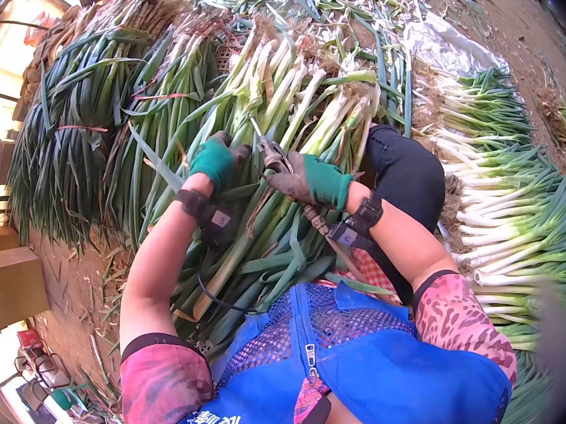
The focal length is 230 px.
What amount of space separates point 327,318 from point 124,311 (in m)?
0.266

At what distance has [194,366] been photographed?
0.196m

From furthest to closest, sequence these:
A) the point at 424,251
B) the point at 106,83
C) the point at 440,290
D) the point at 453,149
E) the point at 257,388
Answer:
the point at 453,149 → the point at 106,83 → the point at 424,251 → the point at 440,290 → the point at 257,388

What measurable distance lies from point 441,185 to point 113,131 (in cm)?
84.2

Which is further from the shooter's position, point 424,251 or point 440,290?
point 424,251

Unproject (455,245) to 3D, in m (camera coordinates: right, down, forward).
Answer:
(0.501, 0.095, 0.513)

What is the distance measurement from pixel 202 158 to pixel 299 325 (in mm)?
287

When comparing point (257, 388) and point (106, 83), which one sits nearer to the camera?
point (257, 388)

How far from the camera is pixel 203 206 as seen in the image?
12.70 inches

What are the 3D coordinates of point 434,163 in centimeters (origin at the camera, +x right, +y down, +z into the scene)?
(29.5, -9.5, 36.4)

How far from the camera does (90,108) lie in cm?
41.1

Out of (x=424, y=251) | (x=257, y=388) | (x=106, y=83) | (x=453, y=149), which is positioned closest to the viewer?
(x=257, y=388)

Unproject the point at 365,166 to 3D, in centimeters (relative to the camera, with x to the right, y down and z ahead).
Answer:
(23.5, -12.8, 61.0)

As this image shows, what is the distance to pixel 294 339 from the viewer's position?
0.222 metres

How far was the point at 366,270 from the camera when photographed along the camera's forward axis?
0.420 metres

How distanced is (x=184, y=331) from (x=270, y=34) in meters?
0.809

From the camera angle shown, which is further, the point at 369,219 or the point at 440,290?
the point at 369,219

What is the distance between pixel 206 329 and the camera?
0.336m

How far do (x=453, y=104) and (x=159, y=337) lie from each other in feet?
3.749

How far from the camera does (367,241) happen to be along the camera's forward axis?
1.125 ft

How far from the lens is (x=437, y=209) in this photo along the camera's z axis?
374mm

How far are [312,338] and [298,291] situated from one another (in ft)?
0.440

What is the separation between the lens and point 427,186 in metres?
0.349
